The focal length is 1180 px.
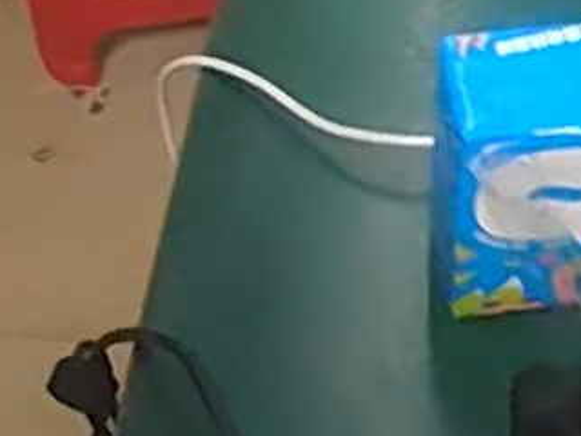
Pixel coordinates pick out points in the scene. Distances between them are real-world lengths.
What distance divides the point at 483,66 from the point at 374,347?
0.126m

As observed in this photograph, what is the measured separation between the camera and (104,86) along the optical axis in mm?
1573

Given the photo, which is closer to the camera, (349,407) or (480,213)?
(480,213)

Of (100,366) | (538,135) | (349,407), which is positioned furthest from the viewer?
(100,366)

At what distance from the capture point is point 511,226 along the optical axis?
14.84 inches

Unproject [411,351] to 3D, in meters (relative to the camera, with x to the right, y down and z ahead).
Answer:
(0.044, 0.048, 0.429)

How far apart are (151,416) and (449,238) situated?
11.5cm

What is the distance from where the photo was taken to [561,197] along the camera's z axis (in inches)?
14.47

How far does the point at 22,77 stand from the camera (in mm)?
1627

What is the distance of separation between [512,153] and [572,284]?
0.273 ft

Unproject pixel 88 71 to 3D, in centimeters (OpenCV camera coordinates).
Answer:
(-27.2, -19.8, 163.3)

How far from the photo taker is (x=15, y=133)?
1.591 metres

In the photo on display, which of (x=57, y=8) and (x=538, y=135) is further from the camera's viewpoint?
(x=57, y=8)

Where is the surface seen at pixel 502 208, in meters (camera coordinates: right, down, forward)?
(0.066, -0.003, 0.368)

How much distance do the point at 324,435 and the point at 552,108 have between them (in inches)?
5.98

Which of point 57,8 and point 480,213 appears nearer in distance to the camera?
point 480,213

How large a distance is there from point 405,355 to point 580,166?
10.9cm

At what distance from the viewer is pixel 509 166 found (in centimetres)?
34.9

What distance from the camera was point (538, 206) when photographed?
0.371 m

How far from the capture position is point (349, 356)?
435 mm

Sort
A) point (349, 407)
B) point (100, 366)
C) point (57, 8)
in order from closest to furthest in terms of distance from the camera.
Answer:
point (349, 407) → point (100, 366) → point (57, 8)

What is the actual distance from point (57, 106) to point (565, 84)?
1317 mm

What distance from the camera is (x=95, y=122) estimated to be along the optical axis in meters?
1.593
